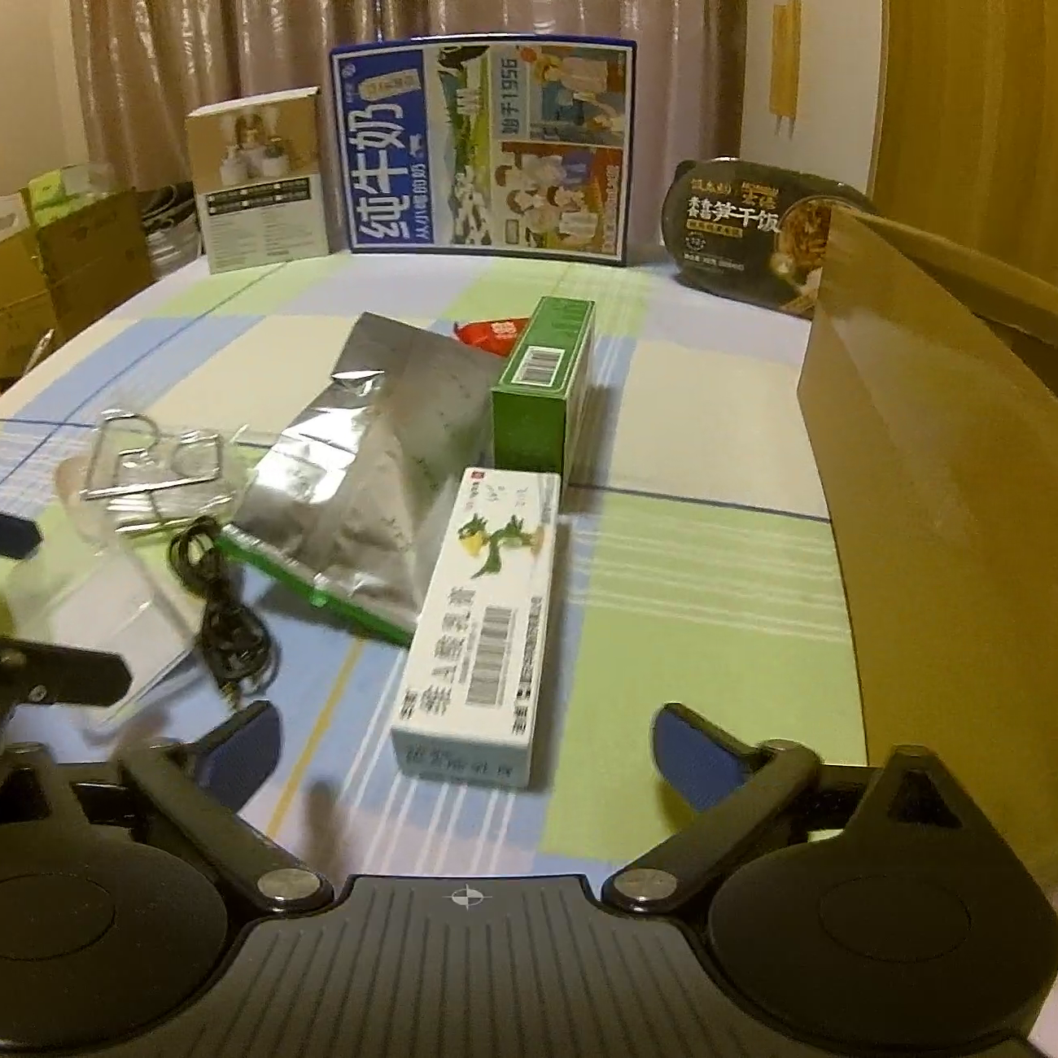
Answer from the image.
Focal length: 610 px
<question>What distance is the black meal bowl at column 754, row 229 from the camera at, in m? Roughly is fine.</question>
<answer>Depth: 0.42 m.</answer>
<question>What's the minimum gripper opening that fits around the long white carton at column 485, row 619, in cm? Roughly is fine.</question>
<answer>Approximately 4 cm.</answer>
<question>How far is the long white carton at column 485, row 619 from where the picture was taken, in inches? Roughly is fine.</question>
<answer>About 7 in from the camera.</answer>
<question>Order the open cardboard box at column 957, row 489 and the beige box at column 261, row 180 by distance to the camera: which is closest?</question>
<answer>That would be the open cardboard box.</answer>
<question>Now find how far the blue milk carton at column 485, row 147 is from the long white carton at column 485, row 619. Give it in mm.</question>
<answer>479 mm or so.</answer>
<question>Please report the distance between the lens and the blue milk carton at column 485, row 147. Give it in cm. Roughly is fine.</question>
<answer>46 cm.</answer>
